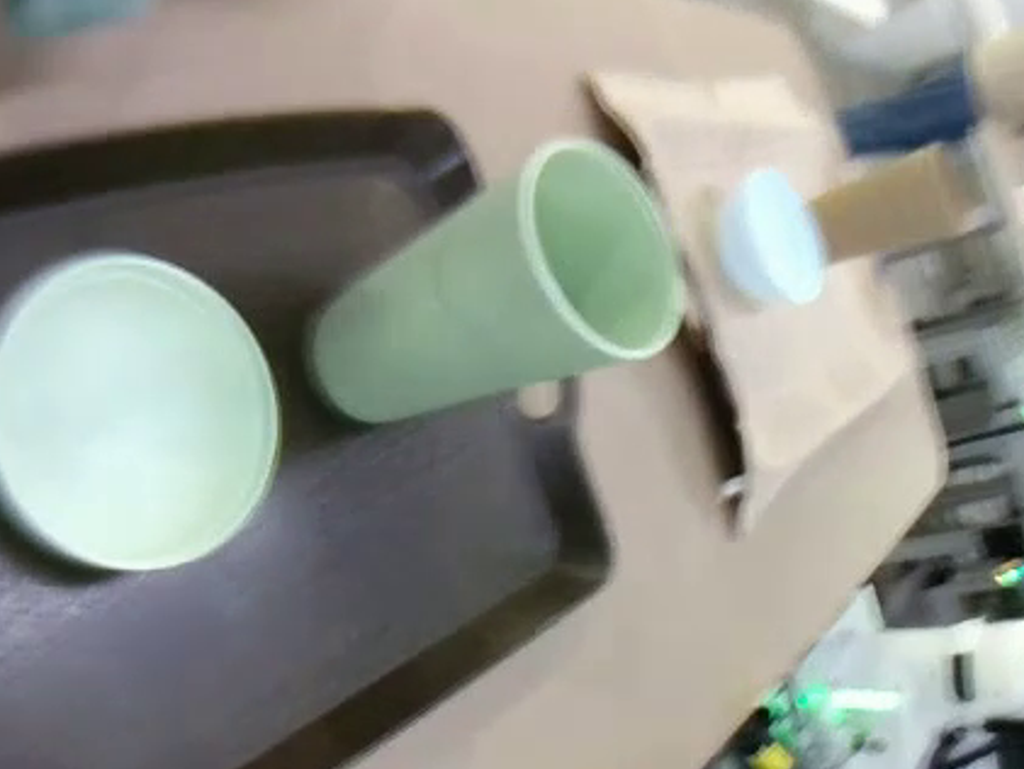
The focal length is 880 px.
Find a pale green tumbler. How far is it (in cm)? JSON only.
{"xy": [546, 283], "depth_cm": 28.9}
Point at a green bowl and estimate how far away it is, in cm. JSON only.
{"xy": [122, 400], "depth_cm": 31.6}
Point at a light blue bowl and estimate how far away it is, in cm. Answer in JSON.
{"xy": [772, 249], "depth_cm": 66.4}
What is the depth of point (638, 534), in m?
0.574
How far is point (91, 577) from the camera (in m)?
0.305
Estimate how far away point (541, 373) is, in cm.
33.8
